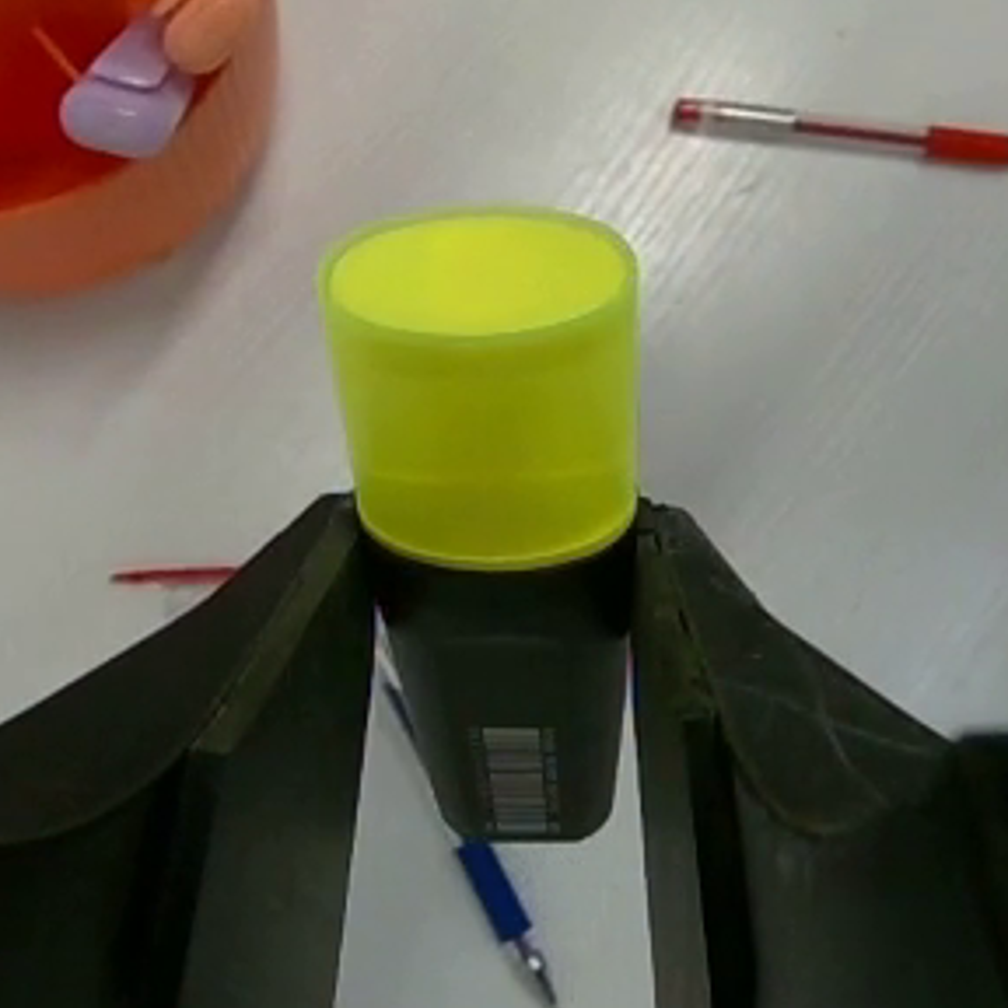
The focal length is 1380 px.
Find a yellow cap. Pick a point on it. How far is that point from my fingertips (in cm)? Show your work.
Where the fingertips would meet: at (493, 533), depth ≈ 14.9 cm
Yellow cap: at (477, 323), depth ≈ 10.6 cm
Forward = object depth - fingertip depth = 10.6 - 14.9 = -4.3 cm
Right of the fingertips ≈ 0.1 cm
Down from the fingertips ≈ -2.1 cm
Distance = √(forward² + right² + down²) = √((-4.3)² + 0.1² + (-2.1)²) = 4.8 cm
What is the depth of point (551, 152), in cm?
43.9
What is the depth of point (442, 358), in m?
0.107
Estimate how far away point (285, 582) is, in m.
0.114
